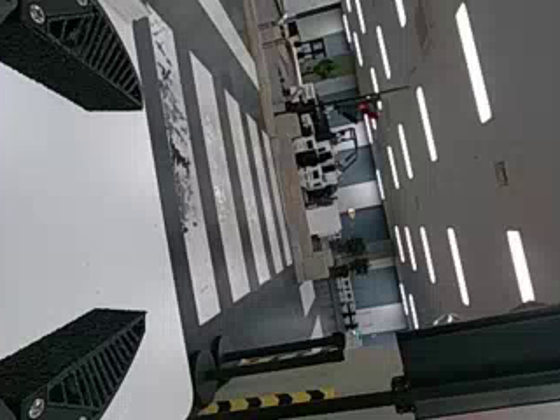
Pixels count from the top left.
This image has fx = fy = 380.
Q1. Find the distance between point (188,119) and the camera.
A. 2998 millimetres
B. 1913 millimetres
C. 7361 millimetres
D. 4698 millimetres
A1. A

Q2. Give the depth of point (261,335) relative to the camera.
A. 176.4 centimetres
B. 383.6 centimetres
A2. B

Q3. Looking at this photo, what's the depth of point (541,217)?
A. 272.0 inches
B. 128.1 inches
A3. B

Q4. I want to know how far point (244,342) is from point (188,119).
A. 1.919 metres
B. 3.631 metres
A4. A

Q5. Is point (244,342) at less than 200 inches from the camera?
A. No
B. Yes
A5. B

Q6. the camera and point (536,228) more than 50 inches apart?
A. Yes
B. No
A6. A

